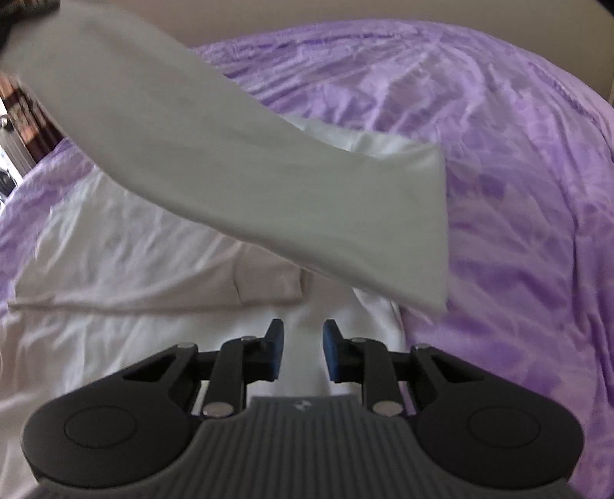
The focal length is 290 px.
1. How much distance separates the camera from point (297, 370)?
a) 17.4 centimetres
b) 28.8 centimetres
a) 17.4 centimetres
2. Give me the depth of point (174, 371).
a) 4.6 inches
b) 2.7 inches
b) 2.7 inches
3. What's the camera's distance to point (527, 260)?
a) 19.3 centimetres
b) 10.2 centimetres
a) 19.3 centimetres
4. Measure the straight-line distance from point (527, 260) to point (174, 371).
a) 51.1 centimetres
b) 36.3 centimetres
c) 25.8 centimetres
c) 25.8 centimetres
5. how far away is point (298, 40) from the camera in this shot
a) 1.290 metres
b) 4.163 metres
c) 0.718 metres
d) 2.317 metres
c) 0.718 metres
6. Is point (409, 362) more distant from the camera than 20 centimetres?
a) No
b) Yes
a) No
